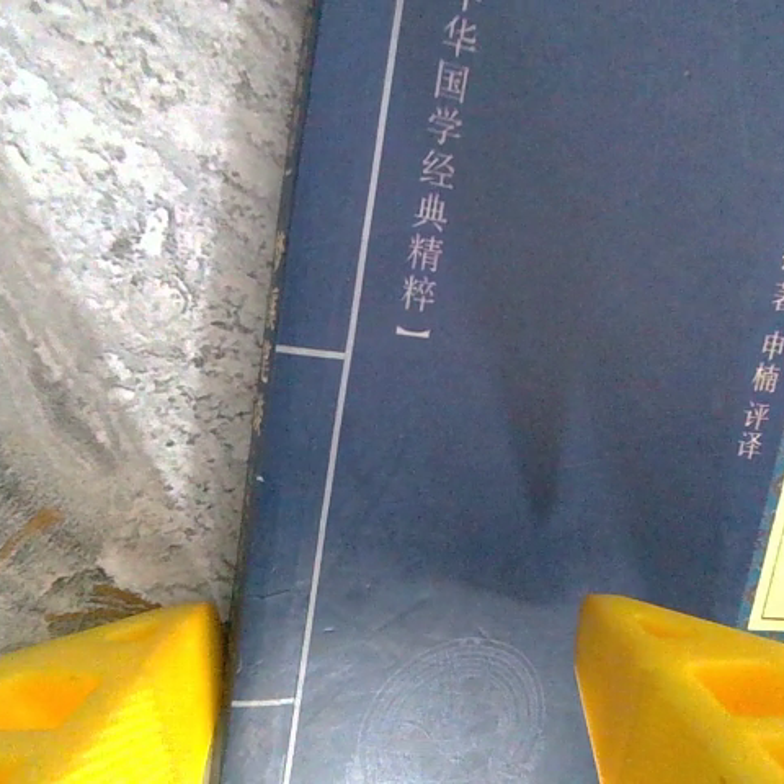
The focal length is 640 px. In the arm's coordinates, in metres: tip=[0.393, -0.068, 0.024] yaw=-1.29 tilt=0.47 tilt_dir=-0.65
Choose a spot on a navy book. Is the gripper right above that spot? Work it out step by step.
Navy book: pixel (582, 355)
Spot straight below the gripper: (386, 629)
Offset right in the image ≈ 0.029 m
Offset up in the image ≈ 0.039 m
Image right, in the arm's axes = (cos(yaw), sin(yaw)) = (cos(-1.29), sin(-1.29)) = (0.277, -0.961)
Image up, in the arm's axes = (-sin(yaw), cos(yaw)) = (0.961, 0.277)
Move = offset right × image right + offset up × image up = 0.029 × (0.277, -0.961) + 0.039 × (0.961, 0.277) = (0.046, -0.017) m
New position = tip + move = (0.393, -0.068) + (0.046, -0.017) = (0.439, -0.085) m
Distance to move = √(0.046² + (-0.017)²) = 0.049 m
Lined up (within 0.02 m)? 0.049 ≥ 0.02, so no
